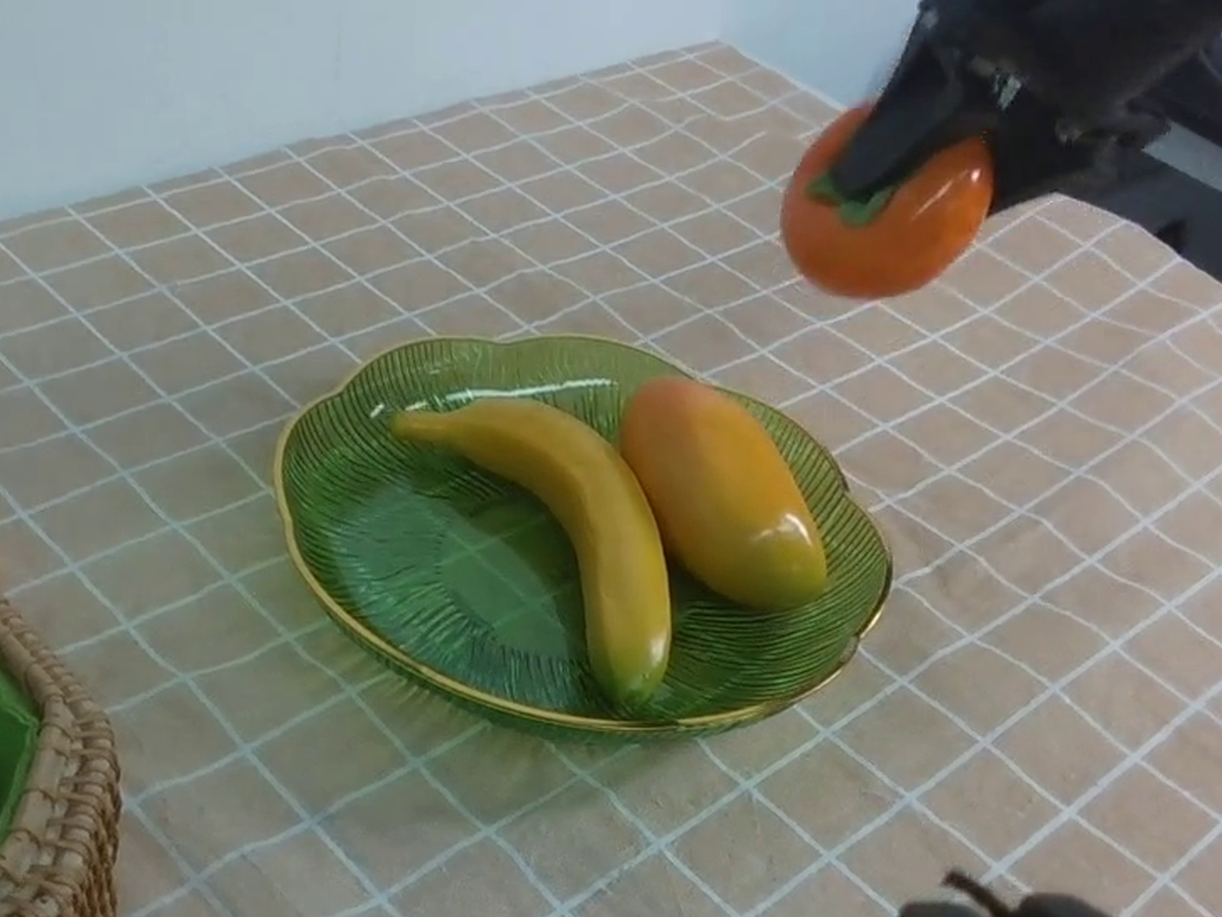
Is the mango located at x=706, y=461 narrow enough for gripper fingers that max out at 3.8 centimetres?
=> no
From the camera's view, to reach the plate located at x=429, y=551, which way must the mango travel horizontally?
=> left
Along the camera's axes, how far is it from the plate located at x=429, y=551 to the yellow banana located at x=527, y=441 in each of left/right, up/down and forward/back?
=> 4.3 centimetres right, 4.8 centimetres up and 0.5 centimetres back
